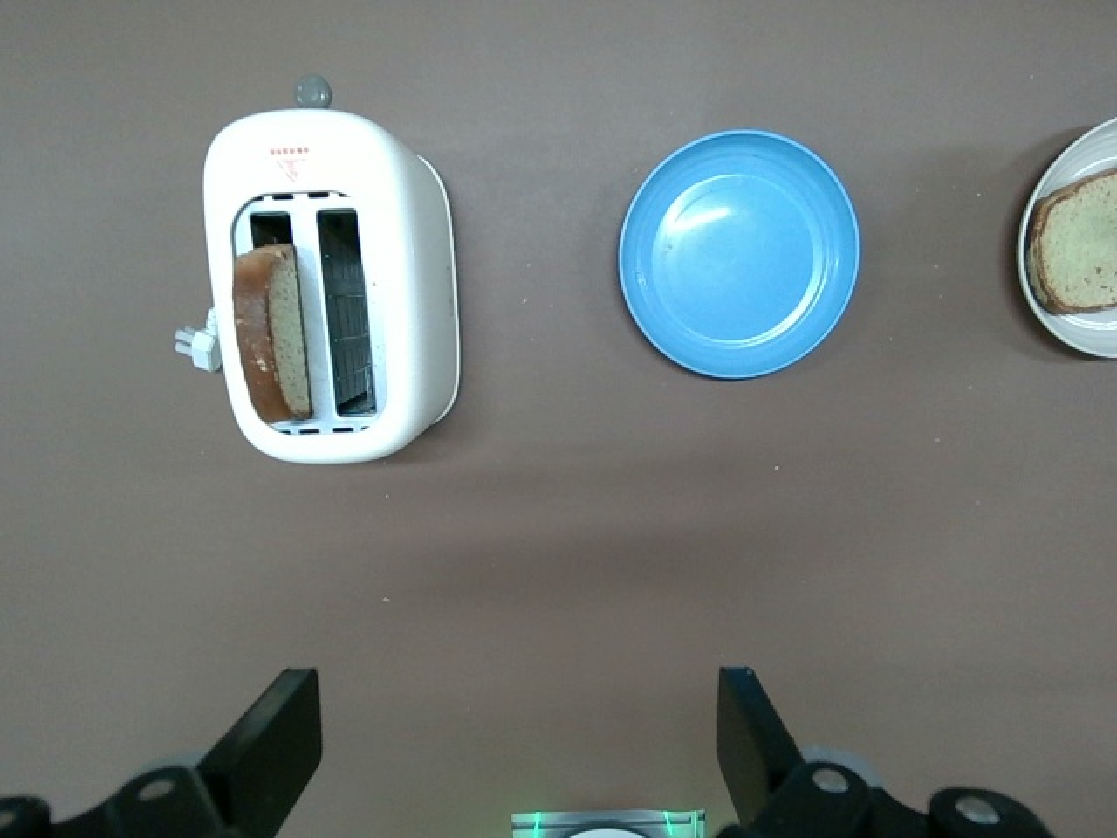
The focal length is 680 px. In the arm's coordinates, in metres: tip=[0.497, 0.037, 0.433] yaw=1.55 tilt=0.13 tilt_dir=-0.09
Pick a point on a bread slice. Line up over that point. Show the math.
Bread slice: pixel (266, 274)
Going straight down, the gripper lands at: (557, 389)
Error right in the image ~ -0.156 m
Error up in the image ~ 0.101 m
Image right, in the arm's axes = (cos(yaw), sin(yaw)) = (cos(1.55), sin(1.55)) = (0.021, 1.000)
Image up, in the arm's axes = (-sin(yaw), cos(yaw)) = (-1.000, 0.021)
Move = error right * image right + error up * image up = -0.156 * (0.021, 1.000) + 0.101 * (-1.000, 0.021) = (-0.104, -0.154) m
Goal = tip + move = (0.497, 0.037) + (-0.104, -0.154) = (0.393, -0.117) m
Distance to move = sqrt((-0.104)**2 + (-0.154)**2) = 0.186 m
Already lined up (within 0.02 m)? 0.186 >= 0.02, so no
